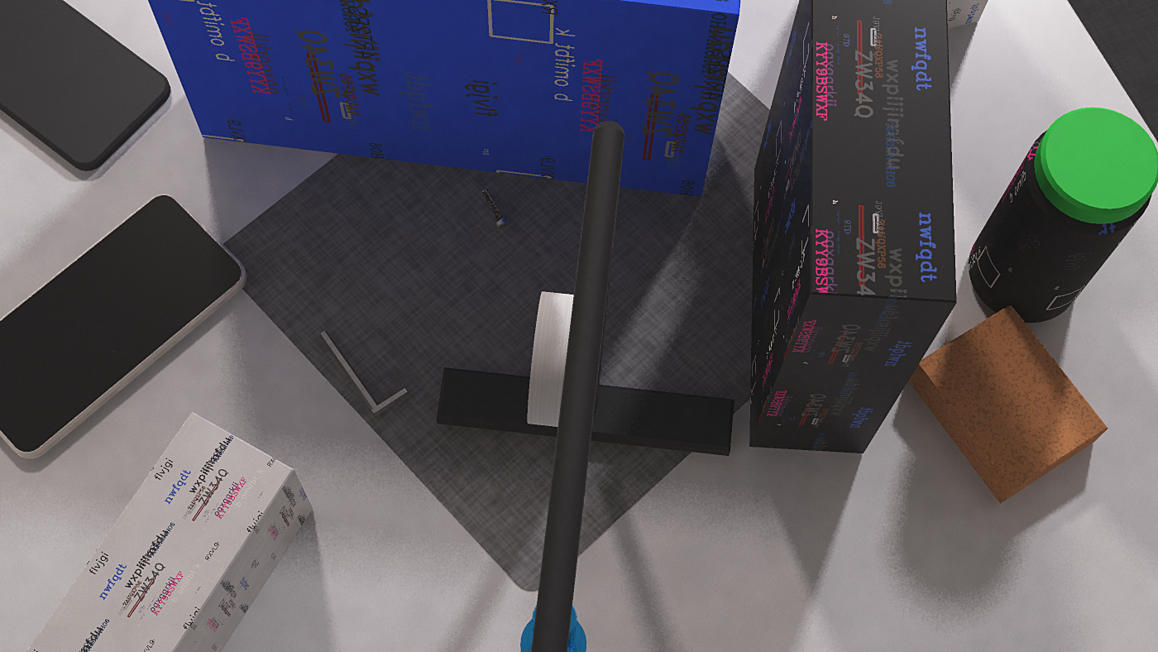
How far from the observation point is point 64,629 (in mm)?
782

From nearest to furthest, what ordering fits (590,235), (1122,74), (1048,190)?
(590,235) < (1048,190) < (1122,74)

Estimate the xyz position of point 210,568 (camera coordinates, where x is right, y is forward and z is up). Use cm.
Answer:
(-17.8, 79.4, -11.7)

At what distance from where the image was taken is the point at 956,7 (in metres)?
0.978

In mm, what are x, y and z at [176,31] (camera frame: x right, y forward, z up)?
(-208, 852, 152)

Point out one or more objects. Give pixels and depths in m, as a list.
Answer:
- hex key [357, 381]: 0.904 m
- bolt [495, 210]: 0.943 m

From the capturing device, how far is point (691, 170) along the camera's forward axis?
0.926m

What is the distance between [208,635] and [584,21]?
355 mm

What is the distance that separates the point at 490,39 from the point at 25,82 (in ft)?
1.034

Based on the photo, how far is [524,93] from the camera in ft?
2.845

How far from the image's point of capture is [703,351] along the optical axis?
3.019 ft

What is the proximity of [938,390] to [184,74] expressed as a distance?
0.443 m

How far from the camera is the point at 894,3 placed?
2.467 ft

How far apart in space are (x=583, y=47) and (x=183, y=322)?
276 mm

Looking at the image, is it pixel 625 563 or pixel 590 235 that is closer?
pixel 590 235

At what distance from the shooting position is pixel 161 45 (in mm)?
985

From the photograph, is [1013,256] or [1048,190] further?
[1013,256]

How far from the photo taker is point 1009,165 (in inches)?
38.13
